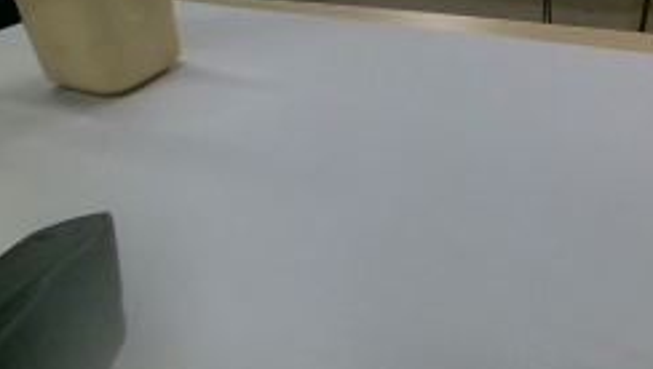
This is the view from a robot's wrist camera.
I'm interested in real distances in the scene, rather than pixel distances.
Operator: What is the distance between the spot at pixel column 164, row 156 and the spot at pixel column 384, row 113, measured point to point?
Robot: Looks like 12.9 cm.
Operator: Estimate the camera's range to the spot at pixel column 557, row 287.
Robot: It's roughly 20.9 cm from the lens.
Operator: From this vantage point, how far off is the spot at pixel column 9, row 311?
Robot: Roughly 6.5 cm from the viewpoint.
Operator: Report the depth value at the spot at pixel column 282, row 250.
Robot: Somewhere near 24.8 cm.
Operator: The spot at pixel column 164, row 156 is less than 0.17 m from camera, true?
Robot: No.
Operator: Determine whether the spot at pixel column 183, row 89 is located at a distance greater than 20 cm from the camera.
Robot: Yes.
